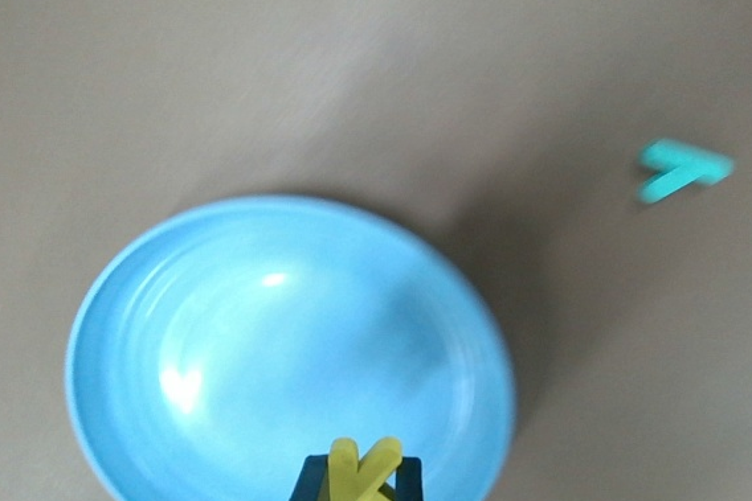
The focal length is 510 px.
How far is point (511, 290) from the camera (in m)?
0.233
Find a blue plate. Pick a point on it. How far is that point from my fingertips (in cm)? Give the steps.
Where the fingertips would meet: pixel (361, 486), depth ≈ 16.4 cm
Blue plate: pixel (261, 329), depth ≈ 23.3 cm
Ahead = object depth - fingertip depth = 23.3 - 16.4 = 6.9 cm
Right of the fingertips ≈ -5.0 cm
Down from the fingertips ≈ -4.5 cm
Total distance = sqrt(ahead^2 + right^2 + down^2) = sqrt(6.9^2 + (-5.0)^2 + (-4.5)^2) = 9.6 cm
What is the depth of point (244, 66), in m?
0.206
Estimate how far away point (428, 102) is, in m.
0.208
